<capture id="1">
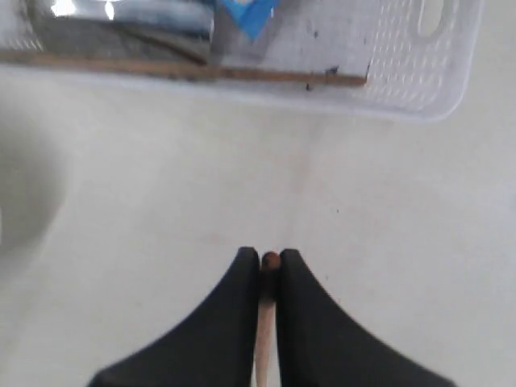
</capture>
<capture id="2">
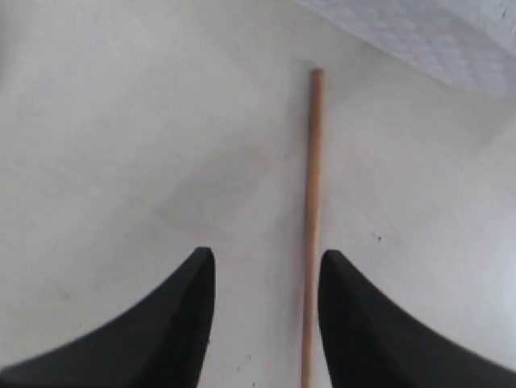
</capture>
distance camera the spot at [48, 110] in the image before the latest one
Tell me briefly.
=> 24.0 cm, roughly.
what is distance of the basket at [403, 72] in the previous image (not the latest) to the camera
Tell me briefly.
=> 28.0 cm from the camera.
